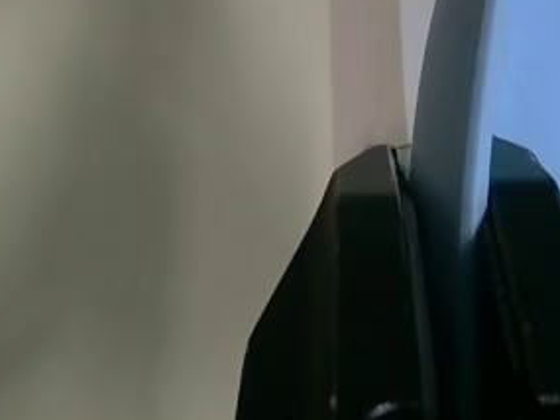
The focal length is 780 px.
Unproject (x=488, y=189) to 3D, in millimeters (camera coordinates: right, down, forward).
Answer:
(20, -2, 73)

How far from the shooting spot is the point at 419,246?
0.245 feet

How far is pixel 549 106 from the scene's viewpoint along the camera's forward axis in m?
0.12

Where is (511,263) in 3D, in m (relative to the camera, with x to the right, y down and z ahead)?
(0.020, 0.005, 0.066)

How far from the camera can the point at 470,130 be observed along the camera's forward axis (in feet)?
0.23

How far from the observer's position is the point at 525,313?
0.06 meters

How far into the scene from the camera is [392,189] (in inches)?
3.02

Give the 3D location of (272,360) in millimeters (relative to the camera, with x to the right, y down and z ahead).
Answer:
(0, 12, 65)

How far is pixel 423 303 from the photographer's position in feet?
0.22

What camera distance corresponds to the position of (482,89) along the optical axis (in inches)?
2.79

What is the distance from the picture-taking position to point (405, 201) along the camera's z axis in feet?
0.25

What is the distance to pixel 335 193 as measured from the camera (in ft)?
0.26
